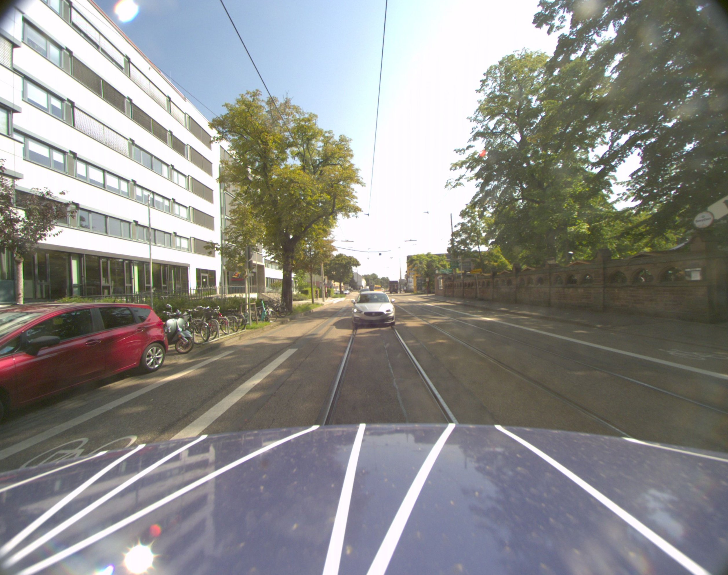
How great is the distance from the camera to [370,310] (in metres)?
10.4

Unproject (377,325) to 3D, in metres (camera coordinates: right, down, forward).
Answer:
(0.56, 1.70, 11.54)

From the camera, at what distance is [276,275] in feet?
165

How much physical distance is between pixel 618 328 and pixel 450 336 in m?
5.82

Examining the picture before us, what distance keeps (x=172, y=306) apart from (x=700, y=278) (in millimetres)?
21265

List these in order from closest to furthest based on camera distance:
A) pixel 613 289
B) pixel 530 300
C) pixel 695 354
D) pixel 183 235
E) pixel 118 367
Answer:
1. pixel 118 367
2. pixel 695 354
3. pixel 613 289
4. pixel 530 300
5. pixel 183 235

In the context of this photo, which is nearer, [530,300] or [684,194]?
[684,194]

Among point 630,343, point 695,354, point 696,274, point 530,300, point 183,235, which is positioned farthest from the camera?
point 183,235

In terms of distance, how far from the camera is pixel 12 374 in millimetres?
3303

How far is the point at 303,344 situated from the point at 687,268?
41.6 ft

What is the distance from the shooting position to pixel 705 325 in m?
8.14

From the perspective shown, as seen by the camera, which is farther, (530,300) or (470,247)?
(470,247)

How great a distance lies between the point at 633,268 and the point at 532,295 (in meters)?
6.57

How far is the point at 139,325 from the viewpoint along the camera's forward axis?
549cm

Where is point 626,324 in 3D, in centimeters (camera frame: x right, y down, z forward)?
(935, 133, 941)

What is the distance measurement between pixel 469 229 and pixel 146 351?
1191 inches

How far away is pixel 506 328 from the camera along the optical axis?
10.1 meters

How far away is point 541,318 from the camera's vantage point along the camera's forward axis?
12.1m

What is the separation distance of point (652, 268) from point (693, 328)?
103 inches

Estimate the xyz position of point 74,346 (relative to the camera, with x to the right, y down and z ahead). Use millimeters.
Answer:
(-4711, 966, 4259)

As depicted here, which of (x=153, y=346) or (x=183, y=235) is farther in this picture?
(x=183, y=235)

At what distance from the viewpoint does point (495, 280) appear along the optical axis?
72.0ft

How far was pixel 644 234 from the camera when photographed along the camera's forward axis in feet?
48.9
